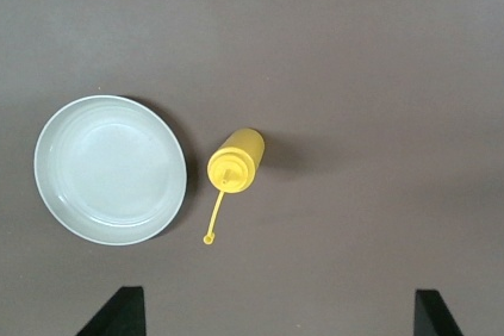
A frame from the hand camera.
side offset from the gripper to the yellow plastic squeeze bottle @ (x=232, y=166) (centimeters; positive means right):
-6.6
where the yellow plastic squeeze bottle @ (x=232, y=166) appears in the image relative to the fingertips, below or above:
above
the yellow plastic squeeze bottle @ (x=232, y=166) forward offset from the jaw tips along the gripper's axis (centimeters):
28.9
